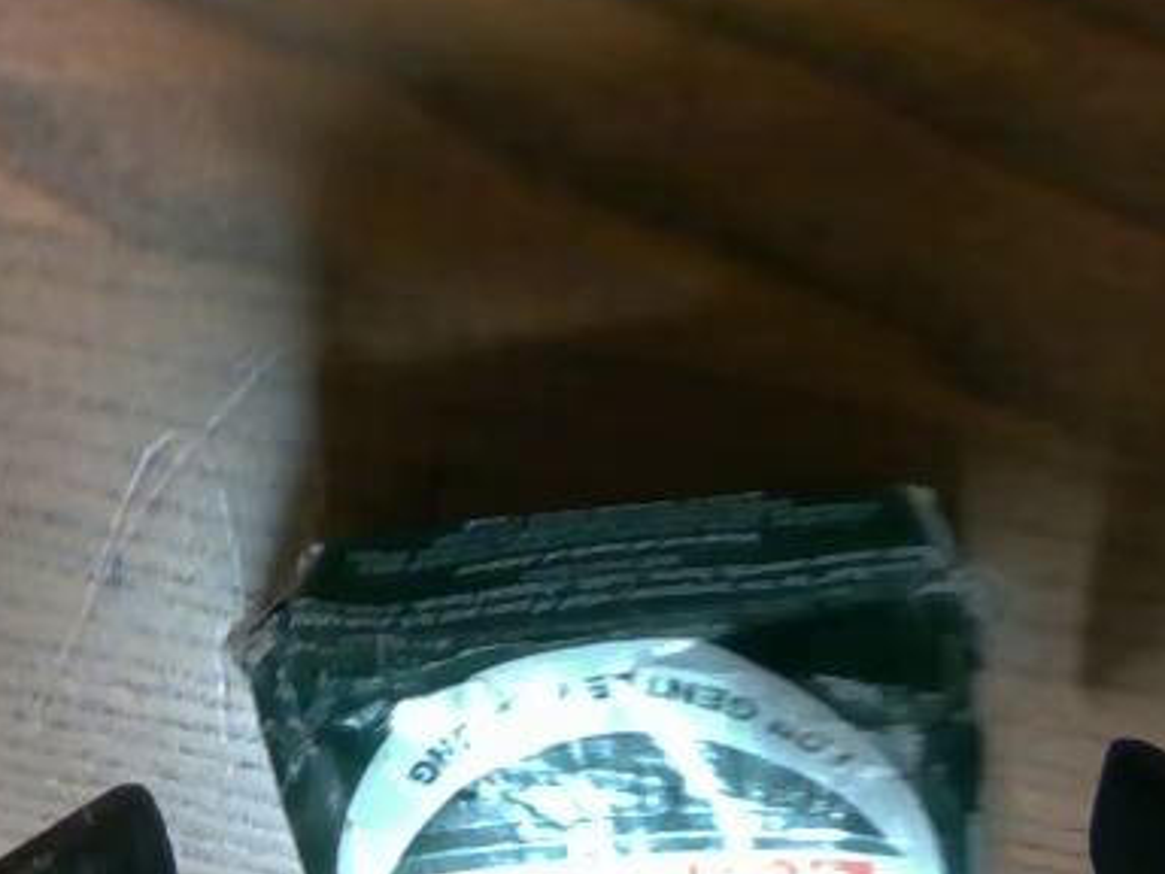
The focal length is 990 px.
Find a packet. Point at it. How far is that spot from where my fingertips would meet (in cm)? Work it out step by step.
Where the fingertips would meet: at (605, 858), depth ≈ 9.5 cm
Packet: at (620, 708), depth ≈ 8.4 cm
Forward = object depth − fingertip depth = 8.4 − 9.5 = -1.1 cm
Right of the fingertips ≈ 0.1 cm
Down from the fingertips ≈ -1.7 cm
Distance = √(forward² + right² + down²) = √((-1.1)² + 0.1² + (-1.7)²) = 2.0 cm
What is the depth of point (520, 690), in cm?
8.4
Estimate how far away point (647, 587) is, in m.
0.09
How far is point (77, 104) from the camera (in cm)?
9.5
